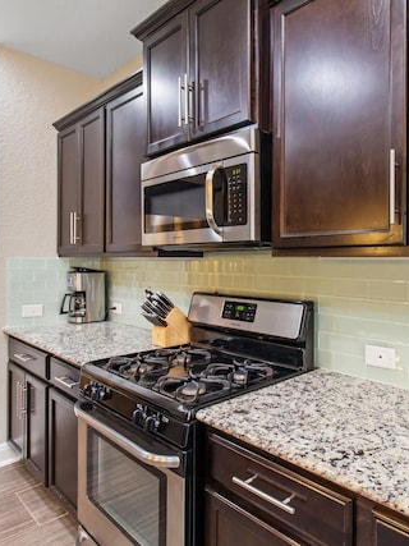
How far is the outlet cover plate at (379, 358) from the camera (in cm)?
152.6
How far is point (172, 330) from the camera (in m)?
2.178
